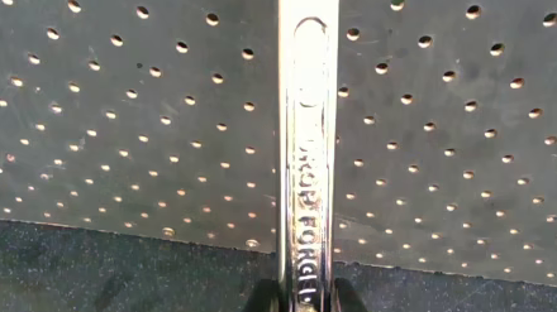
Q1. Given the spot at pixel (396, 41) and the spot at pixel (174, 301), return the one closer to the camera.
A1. The spot at pixel (396, 41)

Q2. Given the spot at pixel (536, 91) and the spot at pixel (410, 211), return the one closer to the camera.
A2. The spot at pixel (536, 91)

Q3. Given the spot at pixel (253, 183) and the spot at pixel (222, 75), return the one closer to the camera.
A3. The spot at pixel (222, 75)

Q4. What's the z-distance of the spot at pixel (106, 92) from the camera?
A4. About 7.3 inches

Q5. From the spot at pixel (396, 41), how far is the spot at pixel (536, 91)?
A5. About 2.3 inches

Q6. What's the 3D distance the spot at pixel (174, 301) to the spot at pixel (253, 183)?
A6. About 3.6 inches

